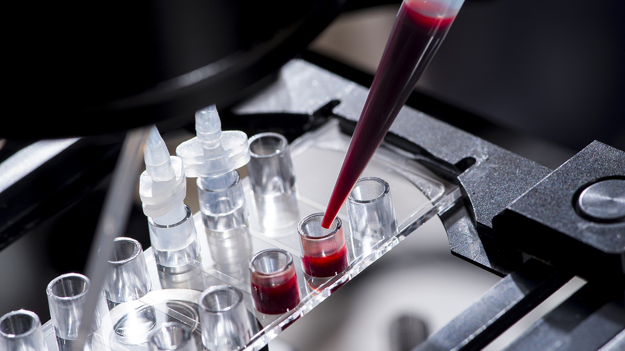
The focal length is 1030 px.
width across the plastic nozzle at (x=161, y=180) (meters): 0.005
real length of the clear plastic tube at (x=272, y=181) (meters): 0.014
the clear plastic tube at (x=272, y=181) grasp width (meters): 0.006
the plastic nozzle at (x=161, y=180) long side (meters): 0.012
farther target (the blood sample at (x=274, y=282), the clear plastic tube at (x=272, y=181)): clear plastic tube
